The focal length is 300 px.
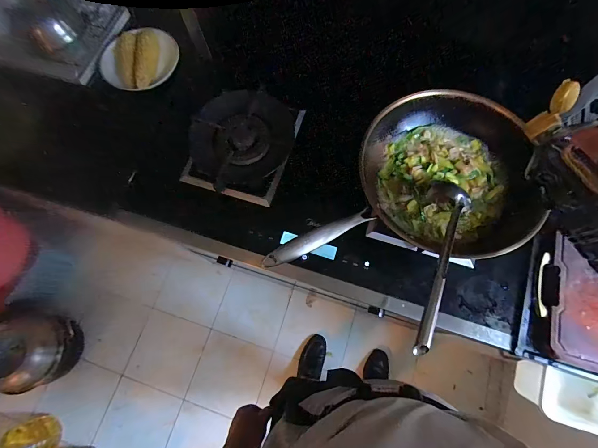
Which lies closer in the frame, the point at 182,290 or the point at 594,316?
the point at 594,316

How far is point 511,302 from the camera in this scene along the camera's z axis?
0.592 m

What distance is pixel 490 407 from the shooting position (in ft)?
3.604

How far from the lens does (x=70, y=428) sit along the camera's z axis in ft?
3.955

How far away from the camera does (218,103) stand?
27.19 inches

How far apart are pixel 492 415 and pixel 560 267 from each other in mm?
805

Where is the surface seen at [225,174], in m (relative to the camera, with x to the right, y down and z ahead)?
(-0.167, -0.113, 0.680)

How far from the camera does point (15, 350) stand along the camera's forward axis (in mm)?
1071

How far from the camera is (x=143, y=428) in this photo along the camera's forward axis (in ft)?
4.046

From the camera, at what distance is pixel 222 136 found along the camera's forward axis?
0.683 metres

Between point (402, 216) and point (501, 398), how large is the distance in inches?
39.20

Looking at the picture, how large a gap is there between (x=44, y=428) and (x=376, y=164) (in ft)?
5.181

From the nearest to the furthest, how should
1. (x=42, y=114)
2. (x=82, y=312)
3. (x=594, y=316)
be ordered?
1. (x=594, y=316)
2. (x=42, y=114)
3. (x=82, y=312)

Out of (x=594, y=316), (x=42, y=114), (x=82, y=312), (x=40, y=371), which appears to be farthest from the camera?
(x=82, y=312)

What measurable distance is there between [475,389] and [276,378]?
77.8 centimetres

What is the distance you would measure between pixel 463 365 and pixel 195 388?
3.656 ft

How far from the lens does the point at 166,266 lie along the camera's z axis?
4.674 ft

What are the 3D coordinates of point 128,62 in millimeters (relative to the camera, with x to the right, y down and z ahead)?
(-408, -387, 712)

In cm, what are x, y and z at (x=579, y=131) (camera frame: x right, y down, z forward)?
(66.4, -21.9, 70.4)

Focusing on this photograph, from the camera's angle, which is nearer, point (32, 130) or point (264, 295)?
point (32, 130)

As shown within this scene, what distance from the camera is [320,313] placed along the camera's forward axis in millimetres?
1348

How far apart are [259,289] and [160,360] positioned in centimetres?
52.6

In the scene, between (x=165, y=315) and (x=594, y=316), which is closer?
(x=594, y=316)
